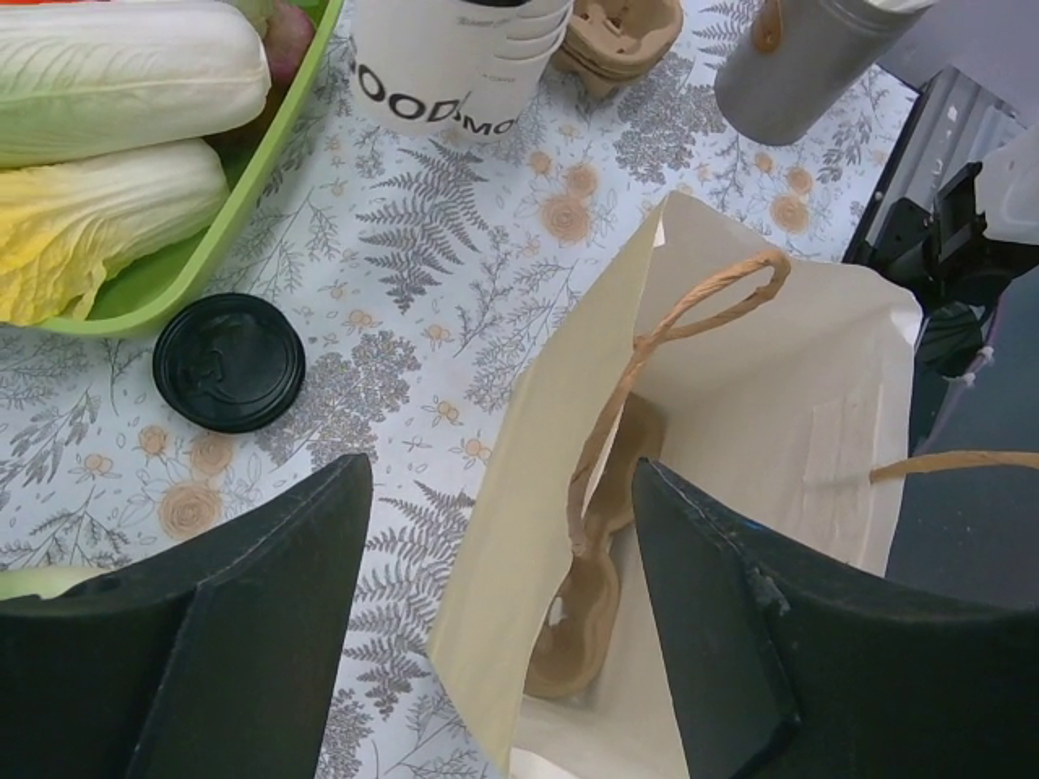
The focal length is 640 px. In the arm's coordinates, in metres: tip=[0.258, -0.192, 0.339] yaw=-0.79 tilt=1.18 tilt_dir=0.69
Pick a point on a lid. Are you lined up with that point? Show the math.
Lid: pixel (229, 361)
Going straight down, the gripper lands at: (411, 550)
Offset right in the picture ≈ -0.129 m
Offset up in the picture ≈ 0.121 m
Picture right, in the arm's axes = (cos(yaw), sin(yaw)) = (cos(-0.79), sin(-0.79)) = (0.704, -0.710)
Picture up, in the arm's axes = (-sin(yaw), cos(yaw)) = (0.710, 0.704)
Move = offset right · picture right + offset up · picture up = -0.129 · (0.704, -0.710) + 0.121 · (0.710, 0.704) = (-0.005, 0.177) m
New position = tip + move = (0.258, -0.192) + (-0.005, 0.177) = (0.253, -0.015) m
Distance to move = √((-0.005)² + 0.177²) = 0.177 m
Lined up (within 0.02 m)? 0.177 ≥ 0.02, so no
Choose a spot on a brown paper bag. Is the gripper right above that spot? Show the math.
Brown paper bag: pixel (781, 404)
Going straight down, the gripper lands at: (411, 550)
Offset right in the picture ≈ 0.164 m
Offset up in the picture ≈ 0.060 m
Picture right, in the arm's axes = (cos(yaw), sin(yaw)) = (cos(-0.79), sin(-0.79)) = (0.704, -0.710)
Picture up, in the arm's axes = (-sin(yaw), cos(yaw)) = (0.710, 0.704)
Move = offset right · picture right + offset up · picture up = 0.164 · (0.704, -0.710) + 0.060 · (0.710, 0.704) = (0.158, -0.074) m
New position = tip + move = (0.258, -0.192) + (0.158, -0.074) = (0.416, -0.266) m
Distance to move = √(0.158² + (-0.074)²) = 0.174 m
Lined up (within 0.02 m)? 0.174 ≥ 0.02, so no
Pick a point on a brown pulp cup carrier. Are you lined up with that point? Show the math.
Brown pulp cup carrier: pixel (572, 648)
Going straight down, the gripper lands at: (411, 550)
Offset right in the picture ≈ 0.101 m
Offset up in the picture ≈ -0.062 m
Picture right, in the arm's axes = (cos(yaw), sin(yaw)) = (cos(-0.79), sin(-0.79)) = (0.704, -0.710)
Picture up, in the arm's axes = (-sin(yaw), cos(yaw)) = (0.710, 0.704)
Move = offset right · picture right + offset up · picture up = 0.101 · (0.704, -0.710) + (-0.062) · (0.710, 0.704) = (0.027, -0.115) m
New position = tip + move = (0.258, -0.192) + (0.027, -0.115) = (0.285, -0.307) m
Distance to move = √(0.027² + (-0.115)²) = 0.118 m
Lined up (within 0.02 m)? 0.118 ≥ 0.02, so no
